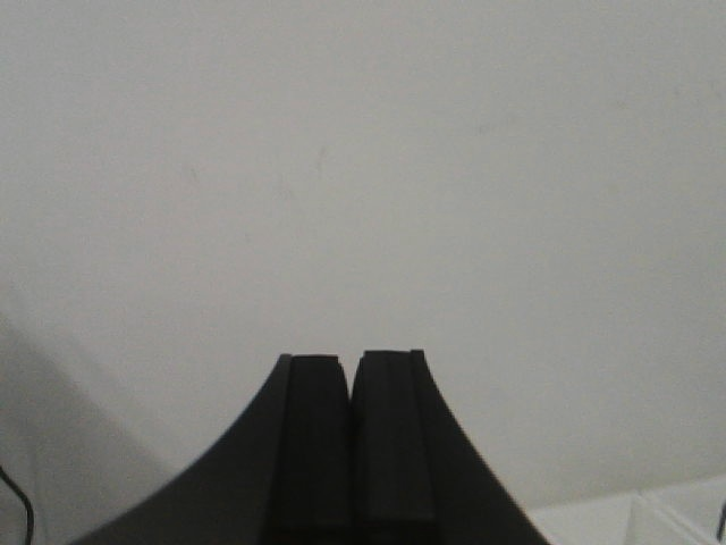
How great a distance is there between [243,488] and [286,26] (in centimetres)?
72.2

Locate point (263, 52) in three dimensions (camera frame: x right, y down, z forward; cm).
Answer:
(-11.2, -25.4, 71.9)

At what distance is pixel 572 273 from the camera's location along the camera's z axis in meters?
0.793

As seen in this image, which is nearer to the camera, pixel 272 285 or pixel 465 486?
pixel 465 486

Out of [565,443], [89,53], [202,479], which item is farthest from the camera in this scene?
[565,443]

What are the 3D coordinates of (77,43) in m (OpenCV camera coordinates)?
(-0.346, -0.261, 0.708)

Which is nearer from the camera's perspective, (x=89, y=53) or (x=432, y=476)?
(x=432, y=476)

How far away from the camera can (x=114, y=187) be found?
0.725 m

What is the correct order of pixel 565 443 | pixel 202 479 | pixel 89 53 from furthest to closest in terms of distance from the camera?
1. pixel 565 443
2. pixel 89 53
3. pixel 202 479

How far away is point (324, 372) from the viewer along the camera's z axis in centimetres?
10.4

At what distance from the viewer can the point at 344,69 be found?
728 mm

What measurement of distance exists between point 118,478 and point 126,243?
1.030 ft

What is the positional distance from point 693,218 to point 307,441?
0.884 m

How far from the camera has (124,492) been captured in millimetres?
748

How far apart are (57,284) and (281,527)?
0.764m

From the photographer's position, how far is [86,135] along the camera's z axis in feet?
2.367

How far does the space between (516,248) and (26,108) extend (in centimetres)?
67.8

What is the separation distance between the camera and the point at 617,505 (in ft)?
2.453

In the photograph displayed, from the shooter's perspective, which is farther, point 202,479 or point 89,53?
point 89,53

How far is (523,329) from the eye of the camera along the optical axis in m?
0.788

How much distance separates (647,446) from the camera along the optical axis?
80.9 cm

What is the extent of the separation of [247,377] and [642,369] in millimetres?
561

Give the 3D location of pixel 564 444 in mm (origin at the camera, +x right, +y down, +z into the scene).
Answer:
(304, 278, 797)
